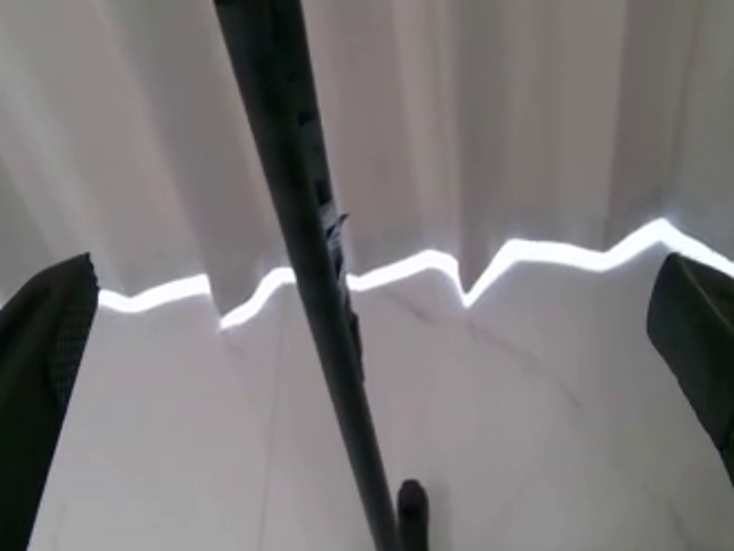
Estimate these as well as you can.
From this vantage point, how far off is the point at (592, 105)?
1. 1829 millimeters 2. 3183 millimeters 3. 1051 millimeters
3.
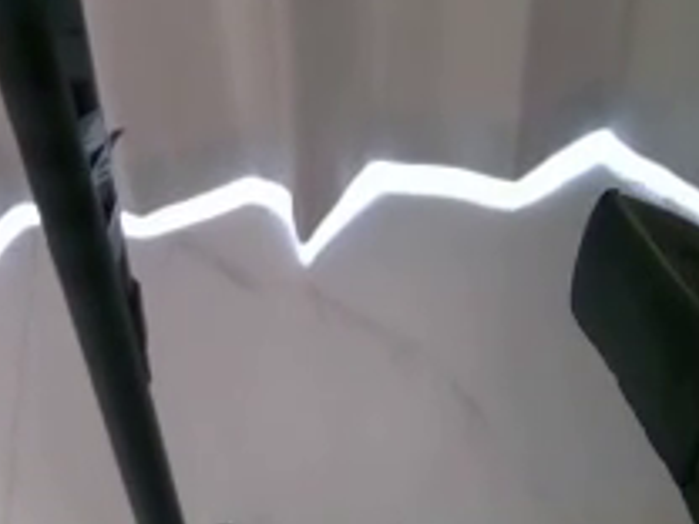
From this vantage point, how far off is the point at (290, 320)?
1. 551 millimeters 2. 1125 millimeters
2.
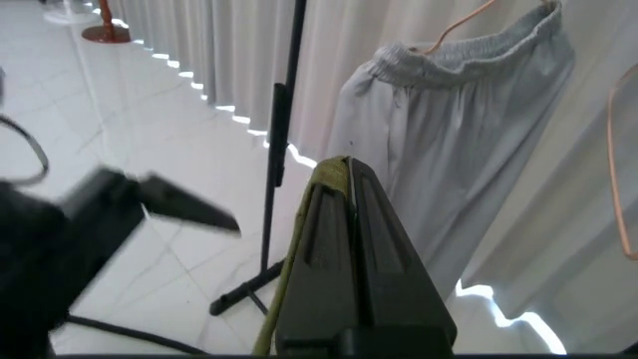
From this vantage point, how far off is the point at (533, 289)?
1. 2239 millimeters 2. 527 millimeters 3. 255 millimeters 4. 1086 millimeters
4.
